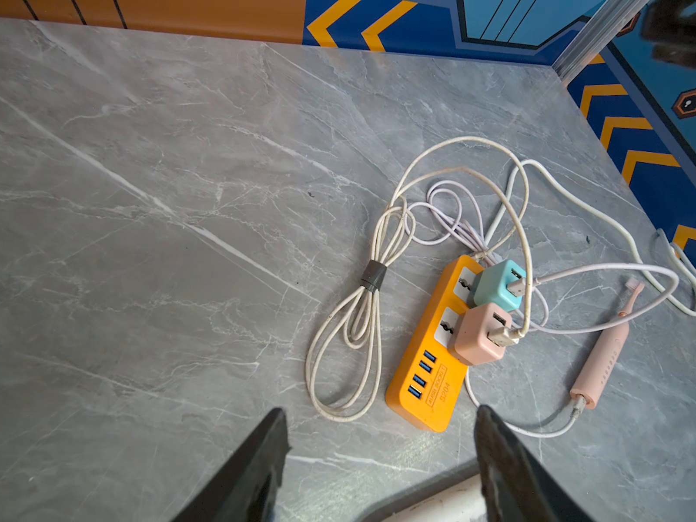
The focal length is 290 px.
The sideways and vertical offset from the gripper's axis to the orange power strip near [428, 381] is 4cm right and 11cm down.
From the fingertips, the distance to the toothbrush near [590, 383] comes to 33cm.
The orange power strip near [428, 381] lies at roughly 25cm from the camera.
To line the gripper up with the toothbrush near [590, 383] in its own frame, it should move 23cm right and 17cm down.
